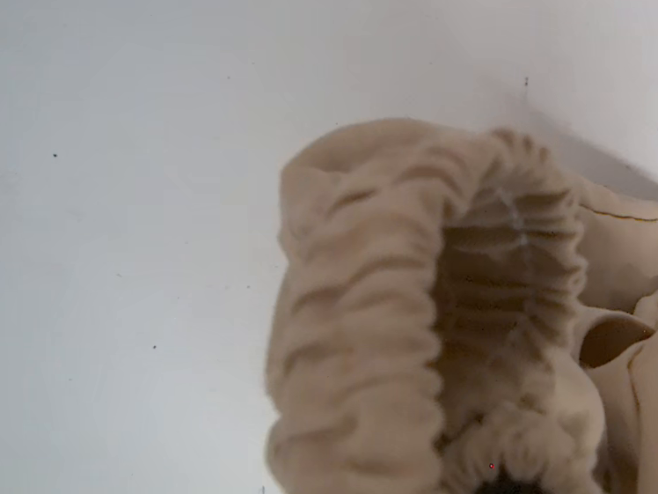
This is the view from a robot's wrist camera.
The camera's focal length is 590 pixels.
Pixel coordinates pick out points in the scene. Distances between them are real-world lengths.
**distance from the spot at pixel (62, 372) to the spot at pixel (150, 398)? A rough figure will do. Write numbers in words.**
forty-five millimetres

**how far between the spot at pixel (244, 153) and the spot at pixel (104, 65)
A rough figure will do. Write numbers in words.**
eighty-one millimetres

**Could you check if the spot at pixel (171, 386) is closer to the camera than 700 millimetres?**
yes

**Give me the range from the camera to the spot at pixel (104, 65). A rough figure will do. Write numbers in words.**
three hundred sixty-three millimetres

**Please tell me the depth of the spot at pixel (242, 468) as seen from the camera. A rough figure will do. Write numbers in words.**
three hundred twenty-eight millimetres

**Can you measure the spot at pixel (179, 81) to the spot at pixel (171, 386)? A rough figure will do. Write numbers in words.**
one hundred forty-eight millimetres

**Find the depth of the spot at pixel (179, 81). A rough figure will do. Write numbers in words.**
three hundred fifty-five millimetres

